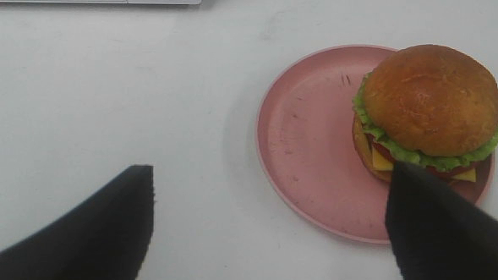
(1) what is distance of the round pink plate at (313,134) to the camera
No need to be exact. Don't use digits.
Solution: Sixteen inches.
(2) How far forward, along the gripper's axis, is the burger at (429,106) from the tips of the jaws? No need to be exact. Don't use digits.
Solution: Seven inches.
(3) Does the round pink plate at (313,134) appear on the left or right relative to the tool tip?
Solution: Right.
